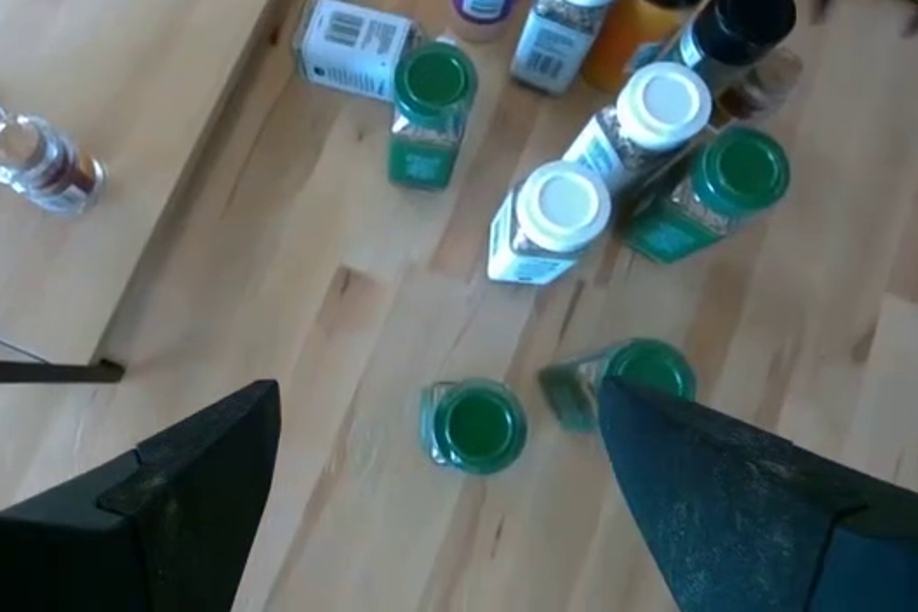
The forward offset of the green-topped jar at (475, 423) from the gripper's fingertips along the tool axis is 13.3 cm.
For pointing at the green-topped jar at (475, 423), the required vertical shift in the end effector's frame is down.
